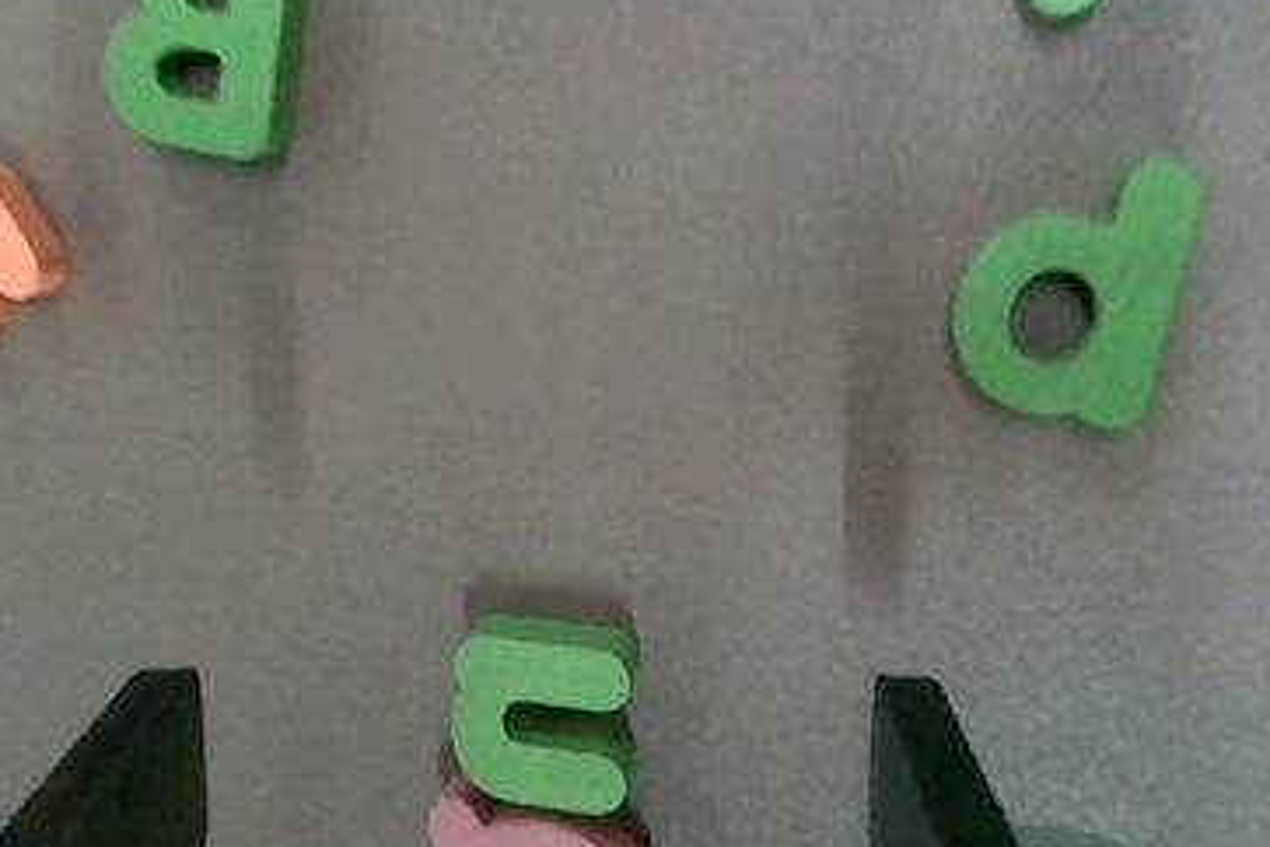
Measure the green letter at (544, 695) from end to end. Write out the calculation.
Real size ≈ 2.6 cm
Edge pixels: (538, 811), (549, 619)
Apparent size = sqrt((549 - 538)^2 + (811 - 619)^2) = 192 px
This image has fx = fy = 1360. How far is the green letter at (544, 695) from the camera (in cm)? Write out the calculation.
Distance from the camera = focal length * real size / apparent size = 1360 * 2.6 / 192 = 18.4 cm
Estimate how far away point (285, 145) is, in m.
0.186
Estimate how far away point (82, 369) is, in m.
0.197
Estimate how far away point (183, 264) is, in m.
0.192
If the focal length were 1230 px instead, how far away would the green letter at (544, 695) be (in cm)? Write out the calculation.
Distance from the camera = focal length * real size / apparent size = 1230 * 2.6 / 192 = 16.7 cm
